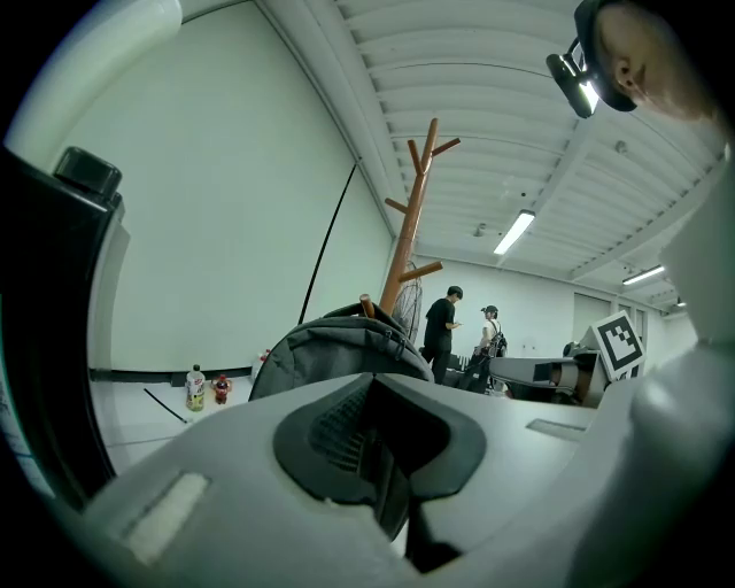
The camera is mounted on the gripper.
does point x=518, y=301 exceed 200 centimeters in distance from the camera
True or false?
True
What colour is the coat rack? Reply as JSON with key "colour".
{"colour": "brown"}
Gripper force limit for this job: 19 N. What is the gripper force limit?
19 N
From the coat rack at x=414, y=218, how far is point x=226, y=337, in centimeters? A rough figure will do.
109 centimeters
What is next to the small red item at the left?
A bottle with a green cap
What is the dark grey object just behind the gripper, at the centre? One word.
Backpack
